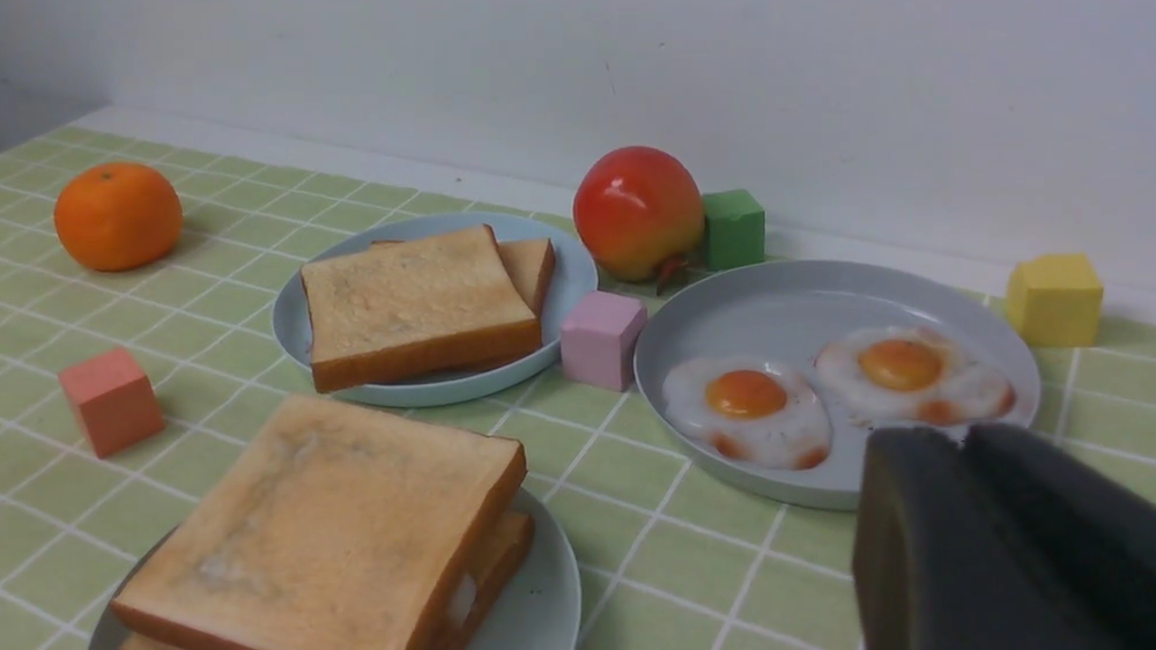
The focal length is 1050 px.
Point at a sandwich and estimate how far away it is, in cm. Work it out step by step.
Position in the image: (323, 524)
Edge pixels: (183, 522), (534, 522)
Size in the image = 534 − 183 = 351 px
Actual size ≈ 13.8 cm
Distance from the camera = focal length × actual size / size in the image = 1050 × 13.8 / 351 = 41.3 cm
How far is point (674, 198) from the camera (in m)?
0.583
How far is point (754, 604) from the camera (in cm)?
40.8
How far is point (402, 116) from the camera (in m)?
0.799
